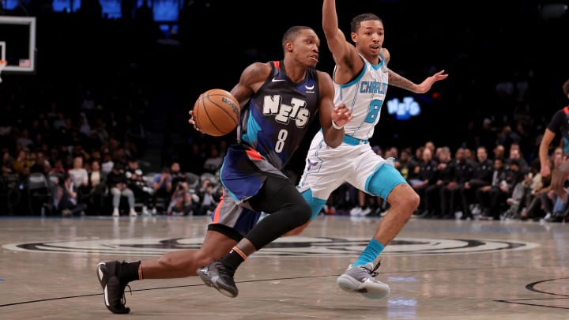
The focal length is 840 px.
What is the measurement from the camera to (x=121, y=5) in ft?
91.5

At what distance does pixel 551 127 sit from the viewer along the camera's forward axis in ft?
31.3

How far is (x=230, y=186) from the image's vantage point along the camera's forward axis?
17.1 ft

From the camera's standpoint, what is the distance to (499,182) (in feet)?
60.2

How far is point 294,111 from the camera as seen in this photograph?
17.8 ft

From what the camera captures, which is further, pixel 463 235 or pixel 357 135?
pixel 463 235

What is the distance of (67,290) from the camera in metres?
6.03

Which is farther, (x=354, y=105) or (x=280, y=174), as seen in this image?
(x=354, y=105)

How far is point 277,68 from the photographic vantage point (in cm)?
557

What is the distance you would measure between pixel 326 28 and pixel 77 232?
7.93 metres

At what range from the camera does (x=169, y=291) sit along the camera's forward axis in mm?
6031

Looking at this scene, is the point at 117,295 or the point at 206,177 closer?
the point at 117,295

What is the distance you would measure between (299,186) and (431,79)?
5.44 feet

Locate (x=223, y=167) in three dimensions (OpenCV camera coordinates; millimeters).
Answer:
(-393, 51, 5406)

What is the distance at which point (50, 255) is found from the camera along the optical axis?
346 inches

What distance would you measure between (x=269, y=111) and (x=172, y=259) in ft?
3.68

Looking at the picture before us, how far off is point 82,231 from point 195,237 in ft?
7.27

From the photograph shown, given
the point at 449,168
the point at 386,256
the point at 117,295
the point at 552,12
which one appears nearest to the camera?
the point at 117,295

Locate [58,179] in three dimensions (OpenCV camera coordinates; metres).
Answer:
(-5.03, 0.44, 18.72)

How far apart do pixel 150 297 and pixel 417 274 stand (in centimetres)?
252

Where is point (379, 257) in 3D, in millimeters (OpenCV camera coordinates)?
(996, 1017, 8820)

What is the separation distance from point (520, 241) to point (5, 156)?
12035mm

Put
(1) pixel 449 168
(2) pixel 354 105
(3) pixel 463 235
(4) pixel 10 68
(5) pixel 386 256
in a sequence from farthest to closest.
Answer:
(1) pixel 449 168 → (4) pixel 10 68 → (3) pixel 463 235 → (5) pixel 386 256 → (2) pixel 354 105
